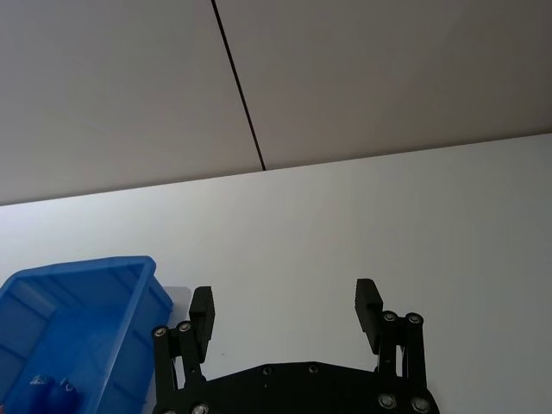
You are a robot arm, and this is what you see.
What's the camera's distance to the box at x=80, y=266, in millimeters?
367mm from the camera.
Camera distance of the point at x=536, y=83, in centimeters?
About 42.2cm from the camera.
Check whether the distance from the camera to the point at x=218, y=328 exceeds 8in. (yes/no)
yes
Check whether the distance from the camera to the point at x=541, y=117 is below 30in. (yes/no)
yes
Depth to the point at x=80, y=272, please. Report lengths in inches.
It's about 14.4in away.
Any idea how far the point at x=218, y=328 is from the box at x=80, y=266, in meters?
Somewhere around 0.164m.
